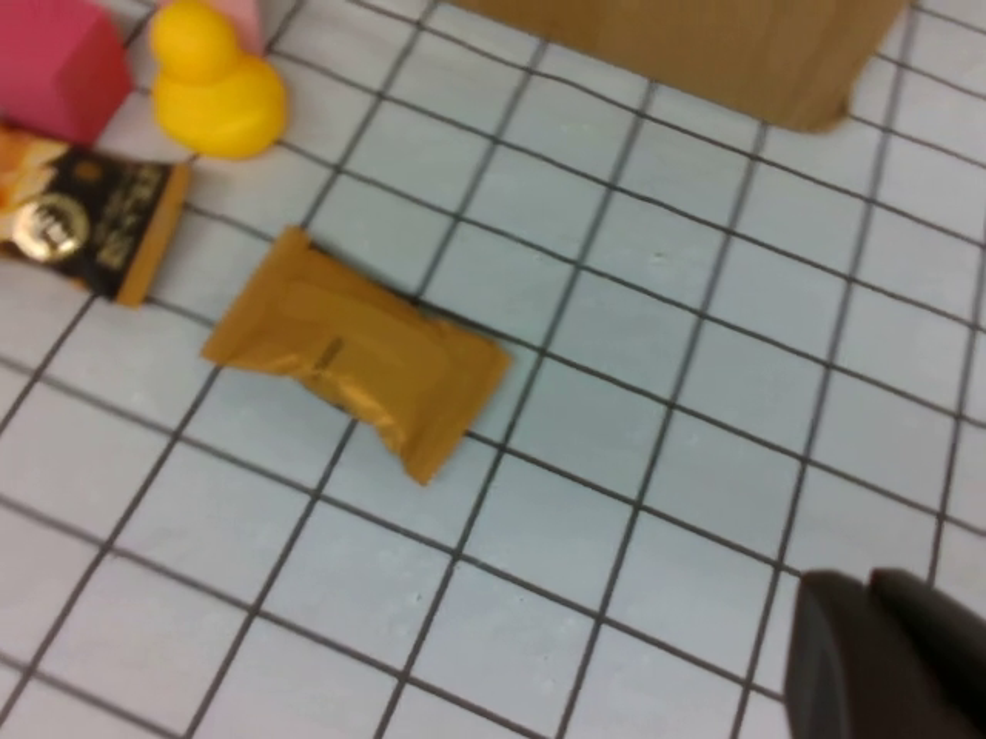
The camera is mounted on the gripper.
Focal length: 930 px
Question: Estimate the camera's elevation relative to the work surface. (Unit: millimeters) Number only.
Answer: 286

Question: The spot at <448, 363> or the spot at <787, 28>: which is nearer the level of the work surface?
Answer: spot at <448, 363>

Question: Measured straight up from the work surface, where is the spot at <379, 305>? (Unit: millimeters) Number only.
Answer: 22

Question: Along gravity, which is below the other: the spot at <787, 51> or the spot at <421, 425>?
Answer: spot at <421, 425>

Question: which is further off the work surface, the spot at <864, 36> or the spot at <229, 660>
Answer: spot at <864, 36>

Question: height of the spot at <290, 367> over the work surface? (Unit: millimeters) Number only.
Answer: 20

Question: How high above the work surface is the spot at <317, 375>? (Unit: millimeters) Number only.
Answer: 22

